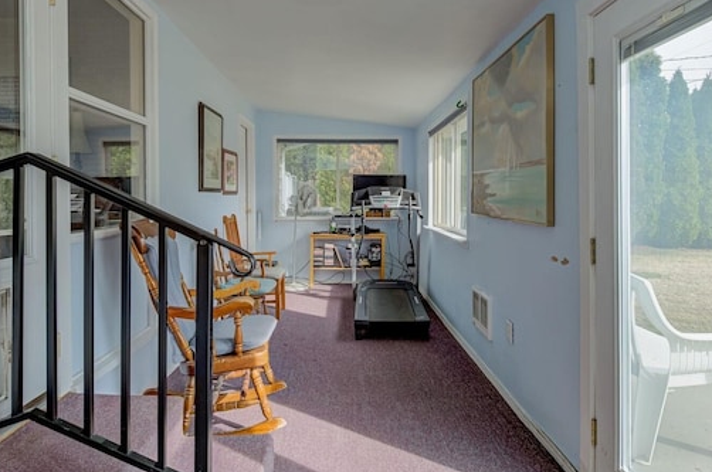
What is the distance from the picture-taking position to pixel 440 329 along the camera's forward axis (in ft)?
11.7

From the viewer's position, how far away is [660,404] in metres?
1.35

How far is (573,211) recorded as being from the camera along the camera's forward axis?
5.38 feet

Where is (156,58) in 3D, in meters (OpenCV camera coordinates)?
(-1.15, -1.03, 2.19)

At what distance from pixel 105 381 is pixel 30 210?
0.94 m

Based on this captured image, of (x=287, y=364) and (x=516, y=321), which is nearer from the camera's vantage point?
(x=516, y=321)

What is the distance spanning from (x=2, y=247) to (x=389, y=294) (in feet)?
10.7

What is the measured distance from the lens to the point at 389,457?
186 centimetres

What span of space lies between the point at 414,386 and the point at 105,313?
1.78 metres

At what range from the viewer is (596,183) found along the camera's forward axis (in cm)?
150

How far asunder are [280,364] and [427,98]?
2729 millimetres

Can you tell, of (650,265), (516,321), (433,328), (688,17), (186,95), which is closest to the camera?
(688,17)

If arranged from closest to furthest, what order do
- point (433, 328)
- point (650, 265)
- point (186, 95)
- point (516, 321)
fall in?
point (650, 265), point (516, 321), point (186, 95), point (433, 328)

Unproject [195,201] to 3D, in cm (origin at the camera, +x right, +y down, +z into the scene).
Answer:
(-122, -27, 295)

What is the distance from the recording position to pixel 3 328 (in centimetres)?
131

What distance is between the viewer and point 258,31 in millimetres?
2412

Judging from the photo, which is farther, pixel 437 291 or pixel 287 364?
pixel 437 291

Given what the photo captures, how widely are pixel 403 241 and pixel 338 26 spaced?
137 inches

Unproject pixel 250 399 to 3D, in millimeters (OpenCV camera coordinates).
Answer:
(-579, 884, 2199)

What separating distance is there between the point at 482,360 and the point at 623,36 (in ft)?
6.90

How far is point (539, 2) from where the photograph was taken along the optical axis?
183cm

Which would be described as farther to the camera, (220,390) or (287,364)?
(287,364)

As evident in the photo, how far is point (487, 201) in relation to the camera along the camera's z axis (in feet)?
8.27
